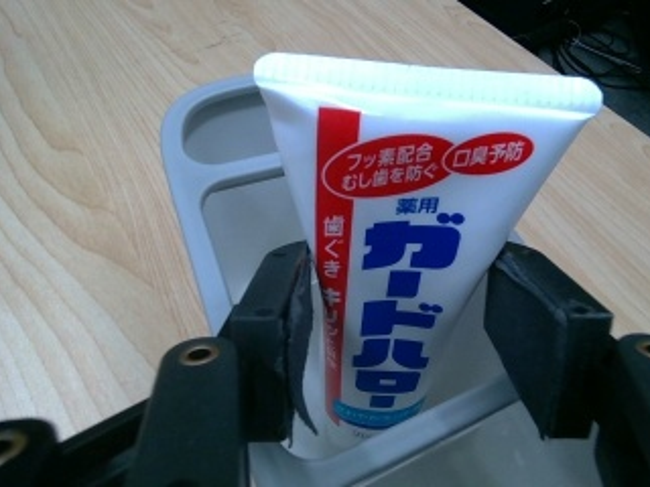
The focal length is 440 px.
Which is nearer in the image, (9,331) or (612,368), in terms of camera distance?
(612,368)

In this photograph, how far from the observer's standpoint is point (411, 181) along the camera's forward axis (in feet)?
0.228

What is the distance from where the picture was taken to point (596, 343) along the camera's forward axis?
0.215ft

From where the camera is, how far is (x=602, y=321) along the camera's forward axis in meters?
0.064

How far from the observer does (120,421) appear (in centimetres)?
6.6

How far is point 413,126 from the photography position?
0.063 metres

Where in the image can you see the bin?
(208, 183)

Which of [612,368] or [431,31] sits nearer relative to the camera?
[612,368]

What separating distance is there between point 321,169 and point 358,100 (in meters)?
0.013

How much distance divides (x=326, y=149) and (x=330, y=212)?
12mm

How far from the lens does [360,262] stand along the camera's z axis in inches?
3.21

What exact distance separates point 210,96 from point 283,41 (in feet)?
0.812

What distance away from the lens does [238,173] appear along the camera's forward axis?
0.383ft

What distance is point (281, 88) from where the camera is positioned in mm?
65

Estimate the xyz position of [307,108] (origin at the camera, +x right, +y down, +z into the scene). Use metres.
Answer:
(-0.002, -0.019, 0.064)

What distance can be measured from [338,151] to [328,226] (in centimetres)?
1.5

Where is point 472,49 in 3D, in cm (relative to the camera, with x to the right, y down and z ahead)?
(12.2, -16.1, 35.6)

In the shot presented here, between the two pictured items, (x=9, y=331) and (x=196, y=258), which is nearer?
(x=196, y=258)

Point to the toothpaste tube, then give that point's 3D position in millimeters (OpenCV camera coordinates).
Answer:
(411, 244), at (16, 0, 78)
